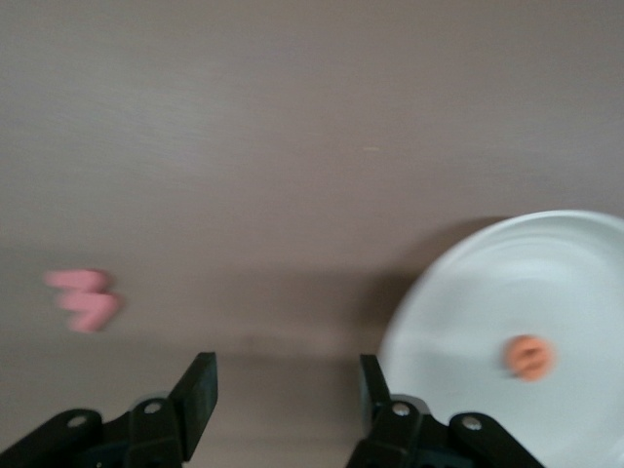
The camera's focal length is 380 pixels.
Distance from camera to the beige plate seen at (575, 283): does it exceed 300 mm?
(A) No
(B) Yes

A

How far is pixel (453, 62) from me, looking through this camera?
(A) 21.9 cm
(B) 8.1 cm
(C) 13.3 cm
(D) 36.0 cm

A

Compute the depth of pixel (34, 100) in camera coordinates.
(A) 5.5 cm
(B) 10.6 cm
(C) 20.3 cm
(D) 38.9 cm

C

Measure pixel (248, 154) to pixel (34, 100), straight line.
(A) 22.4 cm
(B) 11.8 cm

B

